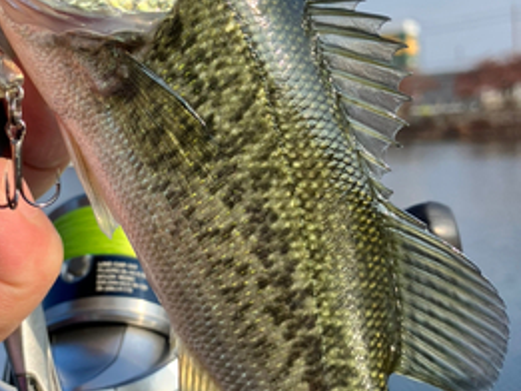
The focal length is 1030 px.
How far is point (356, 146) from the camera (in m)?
0.231
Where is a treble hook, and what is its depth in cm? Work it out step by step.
Location: (16, 156)
Endpoints: (12, 86), (14, 208)
Span in the image = sqrt((14 - 12)^2 + (208 - 86)^2) = 122 px
True span: about 2.4 cm
Distance = focal length * true span / span in the image = 1030 * 2.4 / 122 = 20.3 cm
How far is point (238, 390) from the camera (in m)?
0.232
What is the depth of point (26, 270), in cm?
22.5
